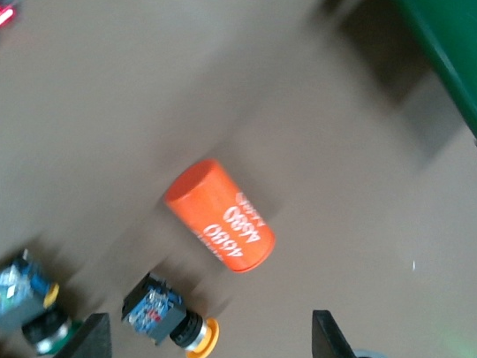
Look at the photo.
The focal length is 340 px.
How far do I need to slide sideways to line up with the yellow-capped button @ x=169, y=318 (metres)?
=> left: 0.042
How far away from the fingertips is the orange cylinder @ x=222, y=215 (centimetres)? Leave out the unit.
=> 8.6
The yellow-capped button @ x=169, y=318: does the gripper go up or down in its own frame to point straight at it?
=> down
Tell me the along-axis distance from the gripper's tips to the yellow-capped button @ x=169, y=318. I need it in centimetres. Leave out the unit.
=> 10.0
